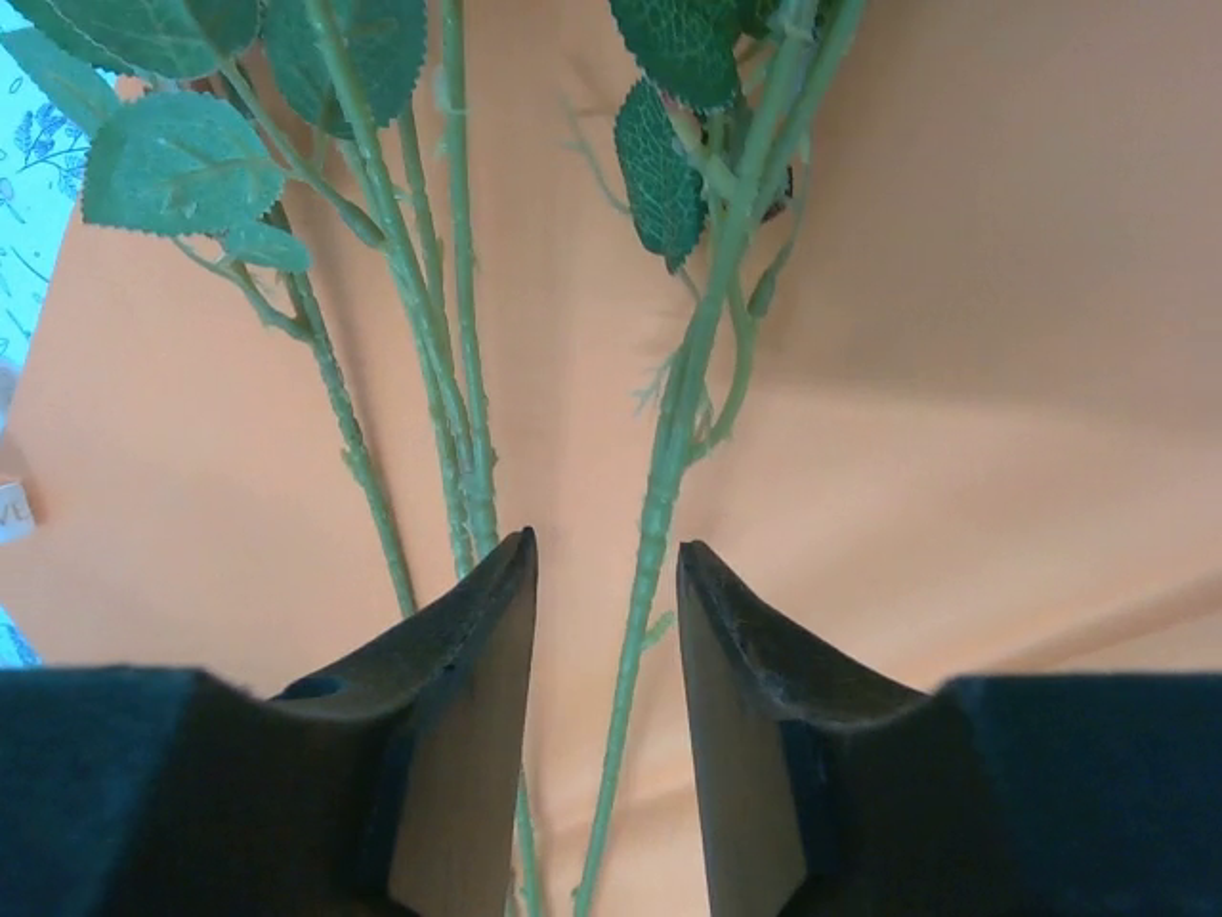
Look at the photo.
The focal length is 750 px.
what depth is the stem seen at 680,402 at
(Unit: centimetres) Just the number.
15.9
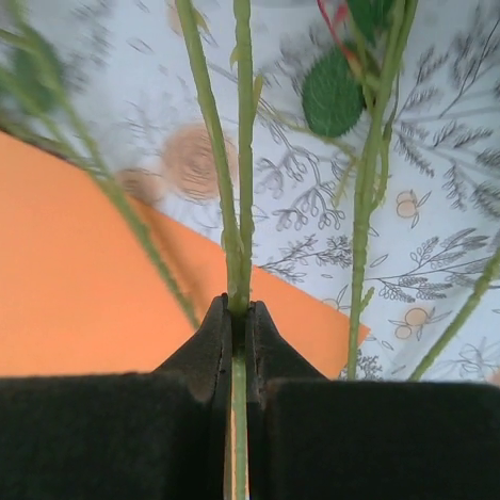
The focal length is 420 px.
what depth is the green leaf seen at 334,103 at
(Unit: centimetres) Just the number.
18.8
